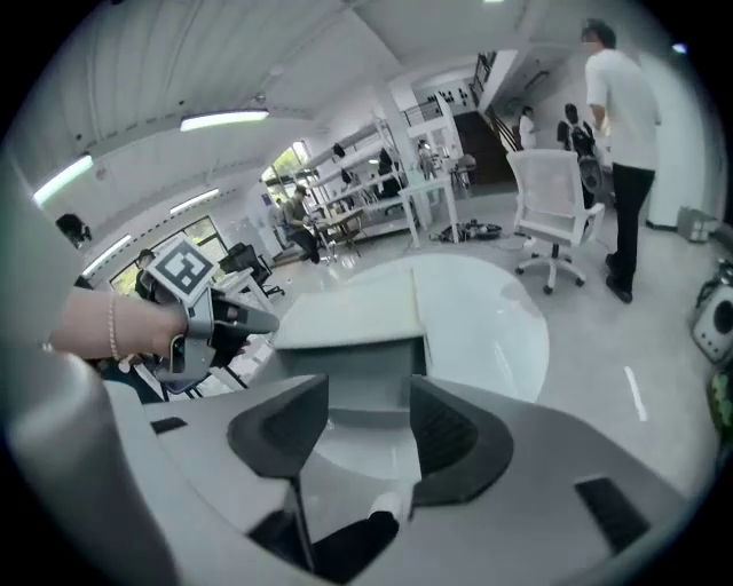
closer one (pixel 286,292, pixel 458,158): pixel 286,292
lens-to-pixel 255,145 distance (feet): 8.6
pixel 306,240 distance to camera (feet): 10.1
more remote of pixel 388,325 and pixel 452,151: pixel 452,151
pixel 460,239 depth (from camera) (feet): 6.3
